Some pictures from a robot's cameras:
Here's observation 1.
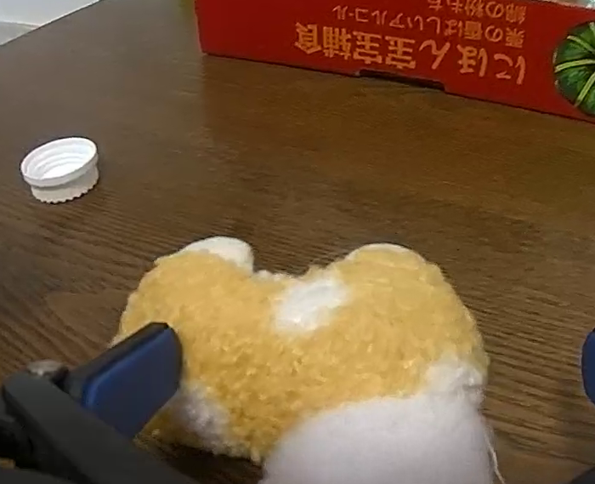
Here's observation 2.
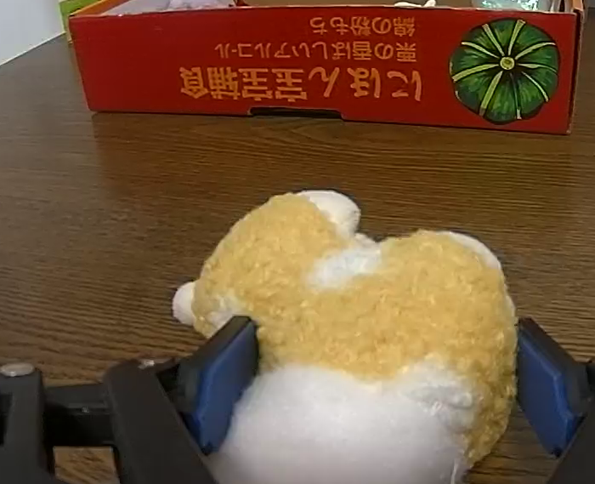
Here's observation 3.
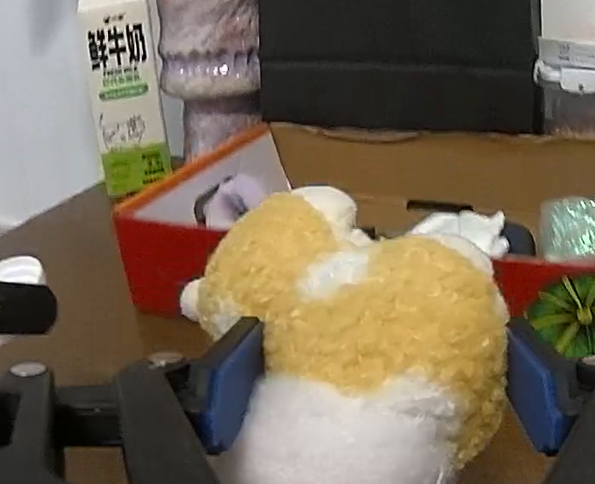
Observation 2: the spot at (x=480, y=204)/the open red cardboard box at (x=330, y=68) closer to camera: spot at (x=480, y=204)
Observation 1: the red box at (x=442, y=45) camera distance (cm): 35.0
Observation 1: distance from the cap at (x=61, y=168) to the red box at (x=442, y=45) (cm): 22.3
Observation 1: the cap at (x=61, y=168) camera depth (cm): 29.4
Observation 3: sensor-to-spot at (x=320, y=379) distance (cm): 12.1
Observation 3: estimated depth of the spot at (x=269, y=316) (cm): 14.1
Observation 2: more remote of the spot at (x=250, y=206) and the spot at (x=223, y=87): spot at (x=223, y=87)
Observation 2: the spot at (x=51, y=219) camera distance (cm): 30.4
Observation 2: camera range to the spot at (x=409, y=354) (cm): 11.9
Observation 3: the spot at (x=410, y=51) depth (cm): 50.3
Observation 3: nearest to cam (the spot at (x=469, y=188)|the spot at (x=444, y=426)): spot at (x=444, y=426)
